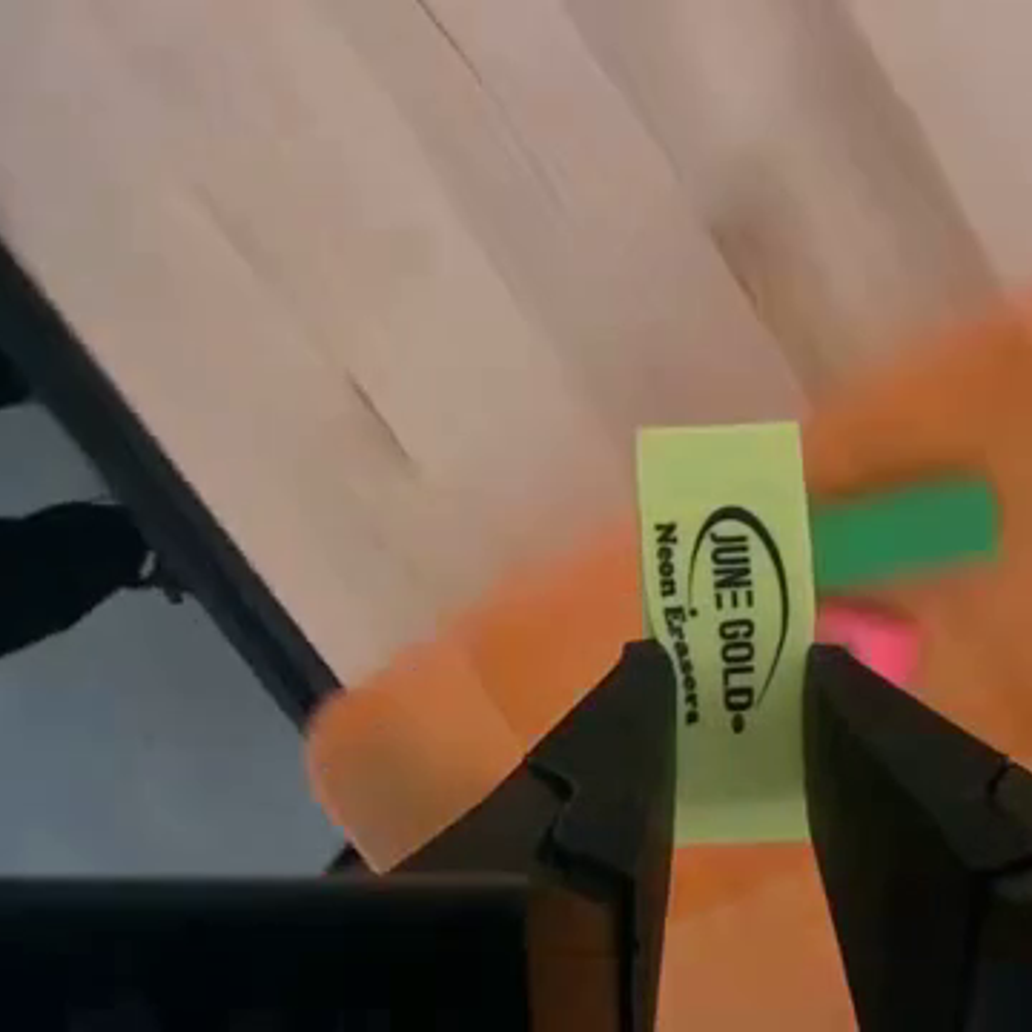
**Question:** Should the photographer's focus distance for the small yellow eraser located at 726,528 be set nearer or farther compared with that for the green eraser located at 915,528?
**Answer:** nearer

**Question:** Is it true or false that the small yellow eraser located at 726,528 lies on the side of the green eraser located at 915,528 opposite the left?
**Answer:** false

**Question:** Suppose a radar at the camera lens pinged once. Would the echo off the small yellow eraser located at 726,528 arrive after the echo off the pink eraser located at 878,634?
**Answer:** no

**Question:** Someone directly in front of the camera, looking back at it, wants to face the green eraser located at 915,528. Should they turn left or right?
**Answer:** left

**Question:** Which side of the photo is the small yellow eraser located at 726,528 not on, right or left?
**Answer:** left

